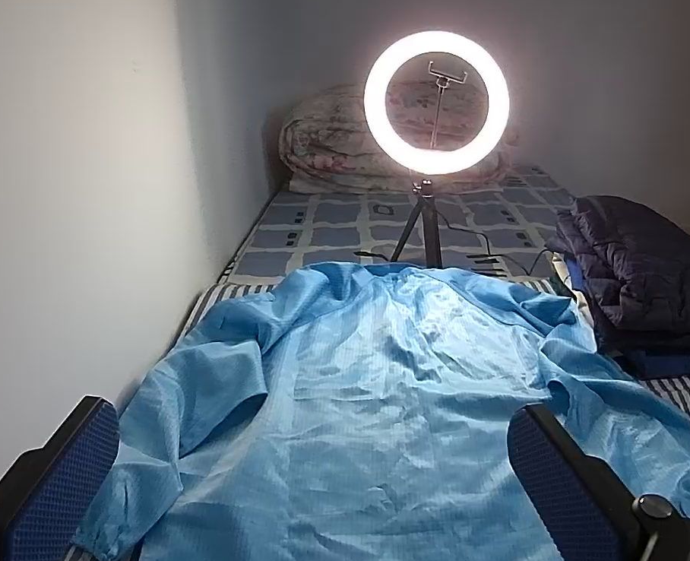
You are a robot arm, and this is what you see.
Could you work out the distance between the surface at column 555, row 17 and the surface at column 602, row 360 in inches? Looks like 56.2 inches.
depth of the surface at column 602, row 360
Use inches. That's 23.6 inches.
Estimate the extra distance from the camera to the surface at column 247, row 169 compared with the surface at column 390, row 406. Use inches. Roughly 23.0 inches.
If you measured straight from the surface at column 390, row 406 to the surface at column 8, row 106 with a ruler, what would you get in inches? Looks like 22.4 inches.
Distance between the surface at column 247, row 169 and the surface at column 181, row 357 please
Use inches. Around 26.1 inches, point to point.
